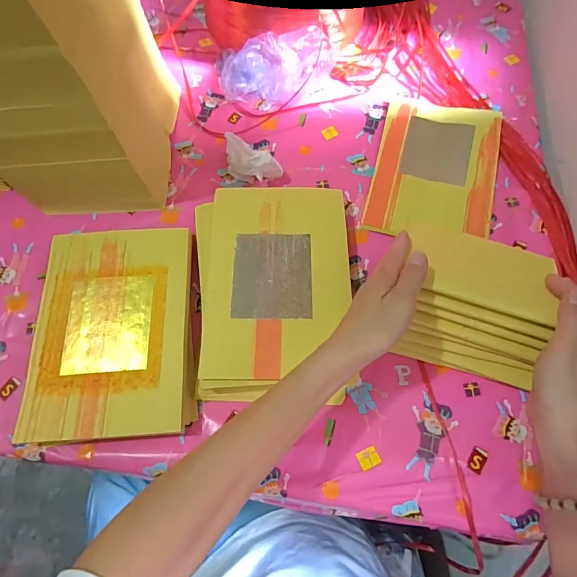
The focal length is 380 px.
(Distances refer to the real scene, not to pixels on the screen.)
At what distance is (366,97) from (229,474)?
0.55 m

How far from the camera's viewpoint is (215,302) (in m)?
0.42

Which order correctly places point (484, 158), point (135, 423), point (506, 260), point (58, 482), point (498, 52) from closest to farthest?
point (135, 423), point (506, 260), point (484, 158), point (498, 52), point (58, 482)

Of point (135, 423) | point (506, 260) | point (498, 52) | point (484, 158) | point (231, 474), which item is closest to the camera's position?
point (231, 474)

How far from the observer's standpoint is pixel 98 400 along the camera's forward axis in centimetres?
38.0

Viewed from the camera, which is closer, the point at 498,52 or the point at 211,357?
the point at 211,357

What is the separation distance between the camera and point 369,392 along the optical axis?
0.41m

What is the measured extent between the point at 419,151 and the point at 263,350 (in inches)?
14.17

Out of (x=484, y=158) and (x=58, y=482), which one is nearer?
(x=484, y=158)

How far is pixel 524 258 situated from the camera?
0.43m

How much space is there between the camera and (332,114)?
0.57 meters

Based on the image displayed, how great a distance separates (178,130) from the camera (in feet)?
1.84

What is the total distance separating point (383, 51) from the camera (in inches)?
24.21

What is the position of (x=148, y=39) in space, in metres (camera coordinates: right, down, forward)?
(-0.190, -0.338, 0.515)

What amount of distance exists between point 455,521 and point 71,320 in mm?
440

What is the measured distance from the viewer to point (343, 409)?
40.0 cm

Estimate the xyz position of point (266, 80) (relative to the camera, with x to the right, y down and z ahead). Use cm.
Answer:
(-3.3, -30.8, 56.2)

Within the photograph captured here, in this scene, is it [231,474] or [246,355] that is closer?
[231,474]

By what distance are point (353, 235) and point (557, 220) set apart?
10.08 inches

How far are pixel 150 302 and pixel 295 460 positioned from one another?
0.23 m

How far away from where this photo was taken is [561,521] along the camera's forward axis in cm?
29.9

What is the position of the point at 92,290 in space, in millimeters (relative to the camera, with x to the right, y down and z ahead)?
(-220, 3, 427)

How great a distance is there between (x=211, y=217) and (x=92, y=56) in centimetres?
19.3
